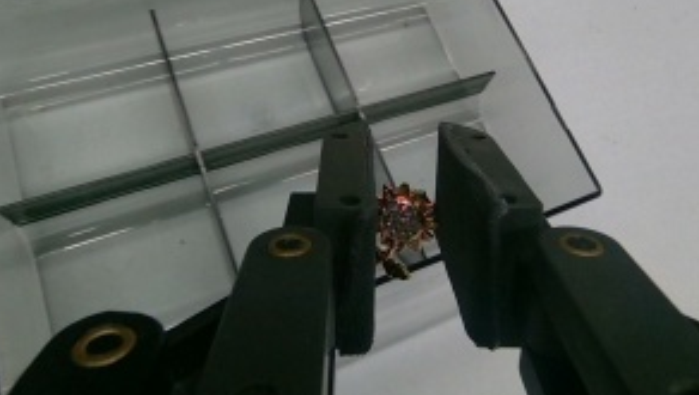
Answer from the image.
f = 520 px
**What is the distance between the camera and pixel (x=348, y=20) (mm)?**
225 mm

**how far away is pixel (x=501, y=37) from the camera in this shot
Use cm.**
19.2 cm

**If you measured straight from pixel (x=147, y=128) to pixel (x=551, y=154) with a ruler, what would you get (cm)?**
15.1 cm

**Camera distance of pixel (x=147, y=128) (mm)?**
196 mm

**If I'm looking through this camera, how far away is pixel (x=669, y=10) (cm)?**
26.7 cm

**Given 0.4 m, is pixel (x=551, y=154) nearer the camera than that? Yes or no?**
yes

